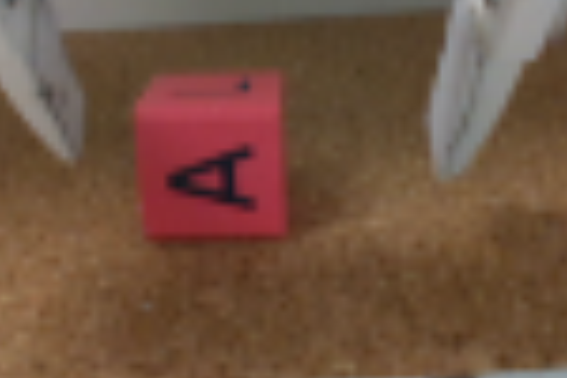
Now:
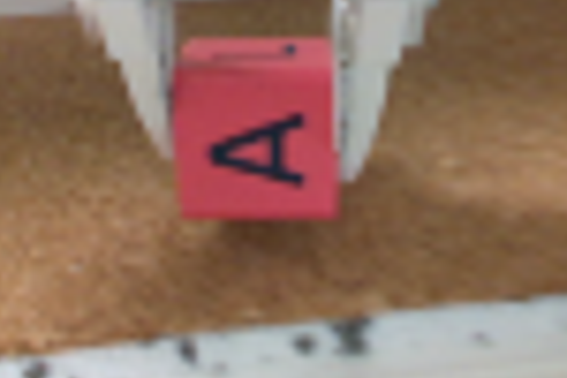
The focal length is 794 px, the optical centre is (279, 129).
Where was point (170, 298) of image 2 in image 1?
[251, 343]
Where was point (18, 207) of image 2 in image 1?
[80, 234]
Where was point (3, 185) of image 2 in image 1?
[62, 208]
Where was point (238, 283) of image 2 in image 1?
[324, 330]
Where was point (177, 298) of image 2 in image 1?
[260, 344]
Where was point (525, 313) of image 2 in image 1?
out of view
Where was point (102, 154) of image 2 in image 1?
hidden
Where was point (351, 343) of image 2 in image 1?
out of view
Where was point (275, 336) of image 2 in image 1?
out of view
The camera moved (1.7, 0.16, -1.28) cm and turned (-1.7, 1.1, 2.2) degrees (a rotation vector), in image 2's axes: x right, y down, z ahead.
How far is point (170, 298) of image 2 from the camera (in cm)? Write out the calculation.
Same point in image 1: (251, 343)
Lens distortion: small
Without the rotation = (251, 343) rotated by (1.7, -1.1, -2.2) degrees = (244, 319)
Parallax in x = 244 - 170 = 74 px
Pixels from centre = 244 - 279 = -35 px
Depth = (focal length · move right - pixels from centre · move ahead) / parallax = (794 · 1.7 - (-35) · (-1.28)) / 74 = (1349.8 - 44.8) / 74 = 1305 / 74 = 17.6 cm
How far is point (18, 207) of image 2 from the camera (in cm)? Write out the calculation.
Same point in image 1: (80, 234)
Lens distortion: small
Without the rotation = (80, 234) rotated by (1.7, -1.1, -2.2) degrees = (68, 218)
Parallax in x = 68 - 18 = 50 px
Pixels from centre = 68 - 279 = -211 px
Depth = (focal length · move right - pixels from centre · move ahead) / parallax = (794 · 1.7 - (-211) · (-1.28)) / 50 = (1349.8 - 270.08) / 50 = 1079.72 / 50 = 21.6 cm
